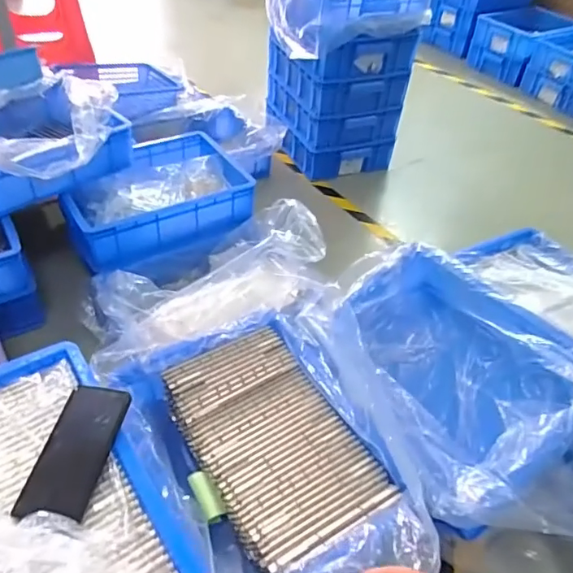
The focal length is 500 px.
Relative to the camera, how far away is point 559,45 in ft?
7.162

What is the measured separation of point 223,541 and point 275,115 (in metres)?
1.424

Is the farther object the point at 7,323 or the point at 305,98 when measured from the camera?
the point at 305,98

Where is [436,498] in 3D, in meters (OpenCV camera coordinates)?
(0.194, 0.273, 0.645)

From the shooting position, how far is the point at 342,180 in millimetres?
1628

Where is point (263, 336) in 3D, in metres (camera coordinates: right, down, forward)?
(-0.039, 0.087, 0.869)

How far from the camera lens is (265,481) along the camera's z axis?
0.701m

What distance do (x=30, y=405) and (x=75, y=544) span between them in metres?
0.195

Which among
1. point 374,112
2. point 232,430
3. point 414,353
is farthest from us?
point 374,112

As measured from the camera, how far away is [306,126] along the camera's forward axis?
1560 millimetres

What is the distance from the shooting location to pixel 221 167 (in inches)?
50.66

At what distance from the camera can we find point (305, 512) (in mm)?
668

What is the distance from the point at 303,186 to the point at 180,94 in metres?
0.552

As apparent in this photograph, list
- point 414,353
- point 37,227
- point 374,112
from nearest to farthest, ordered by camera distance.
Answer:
point 414,353 → point 37,227 → point 374,112

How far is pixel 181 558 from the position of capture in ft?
1.648

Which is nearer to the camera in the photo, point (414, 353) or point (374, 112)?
point (414, 353)

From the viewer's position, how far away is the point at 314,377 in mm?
784

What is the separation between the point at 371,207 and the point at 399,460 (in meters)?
1.146

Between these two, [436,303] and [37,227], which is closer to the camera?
[436,303]

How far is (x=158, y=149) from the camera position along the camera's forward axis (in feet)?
4.333

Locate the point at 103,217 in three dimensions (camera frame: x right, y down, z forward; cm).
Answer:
(-40.5, -15.2, 111.7)

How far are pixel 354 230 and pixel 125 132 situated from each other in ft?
2.129

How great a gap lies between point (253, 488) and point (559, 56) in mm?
2217
